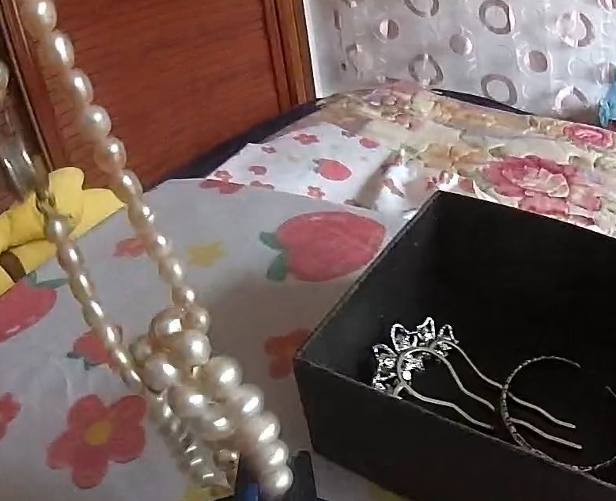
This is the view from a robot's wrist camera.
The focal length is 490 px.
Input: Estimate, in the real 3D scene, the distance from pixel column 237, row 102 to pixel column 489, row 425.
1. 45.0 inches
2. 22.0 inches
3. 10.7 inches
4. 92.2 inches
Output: 1
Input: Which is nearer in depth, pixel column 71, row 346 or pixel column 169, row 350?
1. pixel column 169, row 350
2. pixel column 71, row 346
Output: 1
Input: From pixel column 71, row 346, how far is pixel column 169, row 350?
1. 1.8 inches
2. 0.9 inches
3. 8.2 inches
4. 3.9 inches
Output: 3
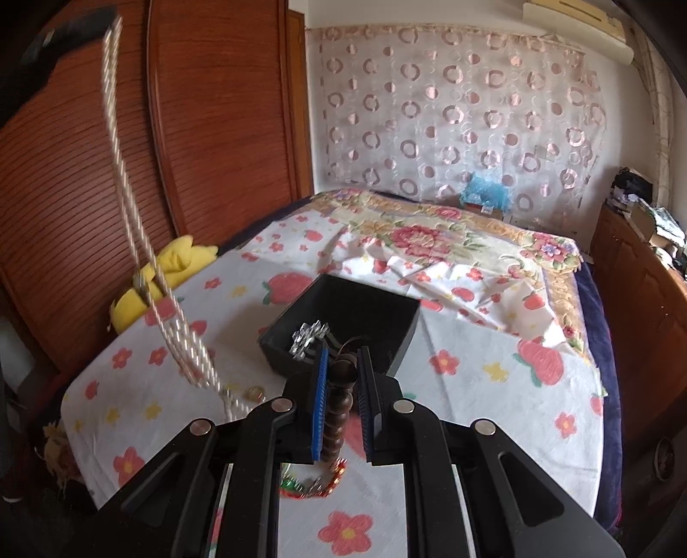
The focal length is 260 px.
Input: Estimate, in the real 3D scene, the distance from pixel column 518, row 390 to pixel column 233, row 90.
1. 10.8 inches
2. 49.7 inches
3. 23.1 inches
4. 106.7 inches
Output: 2
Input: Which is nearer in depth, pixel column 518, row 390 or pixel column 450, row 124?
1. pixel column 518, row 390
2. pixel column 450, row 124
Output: 1
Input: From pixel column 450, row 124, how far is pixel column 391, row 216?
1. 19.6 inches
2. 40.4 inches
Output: 2
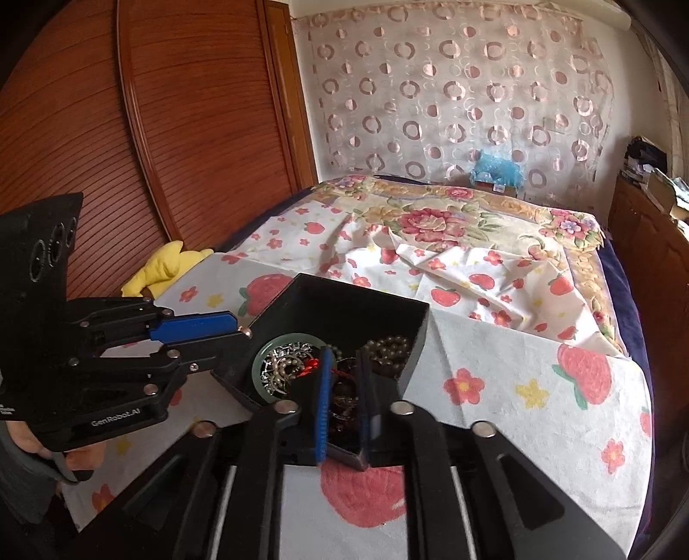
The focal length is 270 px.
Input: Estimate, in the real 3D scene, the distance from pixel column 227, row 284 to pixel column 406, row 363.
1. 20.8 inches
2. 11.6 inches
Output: 2
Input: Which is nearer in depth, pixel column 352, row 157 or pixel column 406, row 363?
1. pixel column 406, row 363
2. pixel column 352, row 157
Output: 1
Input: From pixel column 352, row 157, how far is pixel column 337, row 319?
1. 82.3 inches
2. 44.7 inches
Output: 1
